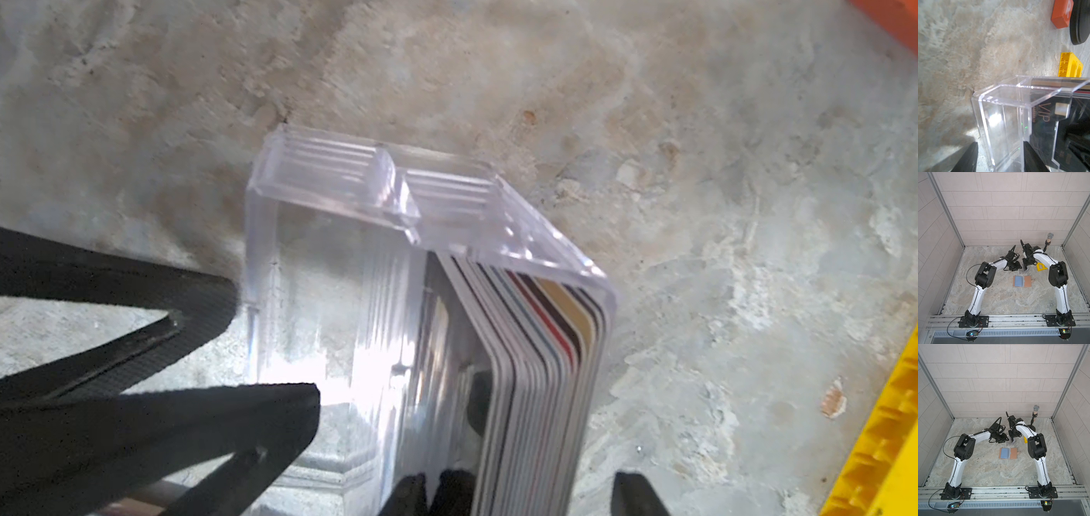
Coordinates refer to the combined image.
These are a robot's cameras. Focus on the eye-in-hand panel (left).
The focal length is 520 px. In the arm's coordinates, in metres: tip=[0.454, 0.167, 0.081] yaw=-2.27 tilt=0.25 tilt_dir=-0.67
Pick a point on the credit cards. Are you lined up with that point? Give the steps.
Credit cards: pixel (528, 353)
Going straight down, the gripper lands at: (513, 507)
Error right in the picture ≈ 0.001 m
Error up in the picture ≈ 0.033 m
Picture right, in the arm's axes = (cos(yaw), sin(yaw)) = (cos(-2.27), sin(-2.27)) = (-0.644, -0.765)
Picture up, in the arm's axes = (-sin(yaw), cos(yaw)) = (0.765, -0.644)
Move = error right × picture right + error up × picture up = 0.001 × (-0.644, -0.765) + 0.033 × (0.765, -0.644) = (0.025, -0.022) m
New position = tip + move = (0.454, 0.167) + (0.025, -0.022) = (0.479, 0.145) m
Length of the move = √(0.025² + (-0.022)²) = 0.033 m
Lined up (within 0.02 m)? 0.033 ≥ 0.02, so no
